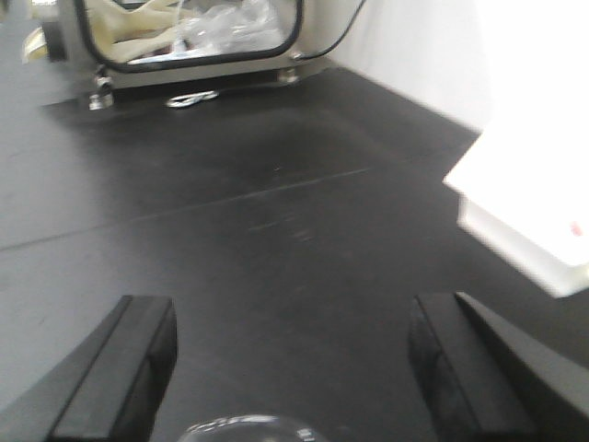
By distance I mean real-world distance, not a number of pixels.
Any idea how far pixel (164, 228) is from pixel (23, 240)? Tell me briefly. That's roughly 0.140 metres.
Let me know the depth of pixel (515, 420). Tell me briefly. It's about 0.073 metres away.
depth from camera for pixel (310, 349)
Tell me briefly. It's roughly 0.356 metres from the lens.
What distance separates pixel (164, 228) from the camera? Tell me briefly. Approximately 0.495 metres.
